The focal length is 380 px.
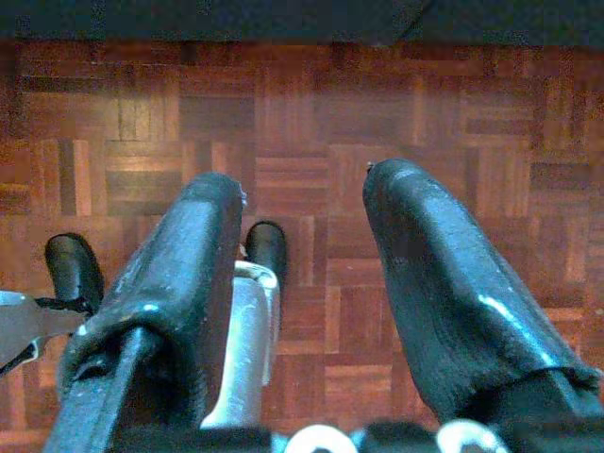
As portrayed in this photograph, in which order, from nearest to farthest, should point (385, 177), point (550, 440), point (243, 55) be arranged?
point (550, 440) → point (385, 177) → point (243, 55)

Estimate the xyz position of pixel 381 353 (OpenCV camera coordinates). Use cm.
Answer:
(16.1, 25.3, 73.1)

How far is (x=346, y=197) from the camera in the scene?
2.294 feet

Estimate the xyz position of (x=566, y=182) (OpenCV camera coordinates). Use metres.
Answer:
(0.523, -0.079, 0.728)

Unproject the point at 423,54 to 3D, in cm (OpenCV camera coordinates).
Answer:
(22.8, -30.8, 68.5)

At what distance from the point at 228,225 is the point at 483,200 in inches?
29.40

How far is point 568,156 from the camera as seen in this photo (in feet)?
2.37

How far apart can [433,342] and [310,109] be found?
65.4 centimetres

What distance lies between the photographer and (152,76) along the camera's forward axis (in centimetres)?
65.1

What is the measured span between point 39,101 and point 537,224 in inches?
36.92

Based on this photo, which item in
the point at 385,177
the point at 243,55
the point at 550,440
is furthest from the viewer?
the point at 243,55

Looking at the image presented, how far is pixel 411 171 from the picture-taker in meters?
0.08

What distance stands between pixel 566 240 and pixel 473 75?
1.225 feet

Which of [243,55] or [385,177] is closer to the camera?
[385,177]

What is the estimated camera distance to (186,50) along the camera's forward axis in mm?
650

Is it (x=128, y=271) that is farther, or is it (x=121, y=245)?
(x=121, y=245)

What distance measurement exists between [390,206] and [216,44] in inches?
26.30

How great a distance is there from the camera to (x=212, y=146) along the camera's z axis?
672 mm

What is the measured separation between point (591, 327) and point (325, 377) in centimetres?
55.4

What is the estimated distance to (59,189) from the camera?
0.66m

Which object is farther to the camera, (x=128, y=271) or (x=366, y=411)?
(x=366, y=411)

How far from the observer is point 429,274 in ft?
0.21

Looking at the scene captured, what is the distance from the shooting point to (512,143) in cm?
71.4
